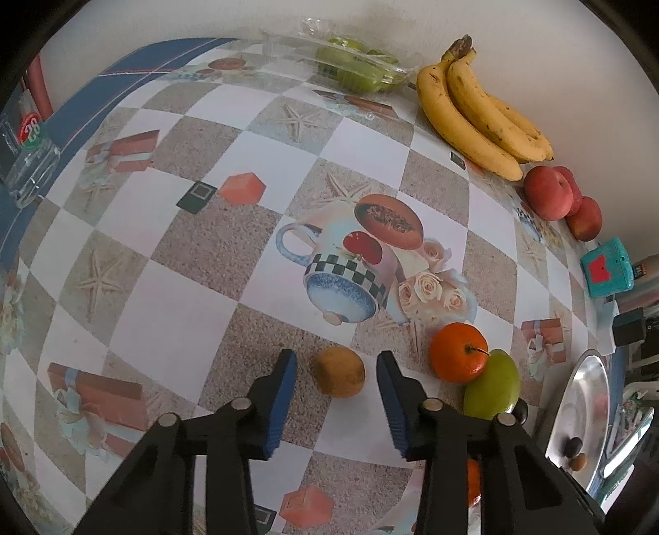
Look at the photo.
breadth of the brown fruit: 3cm
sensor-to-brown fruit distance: 11cm
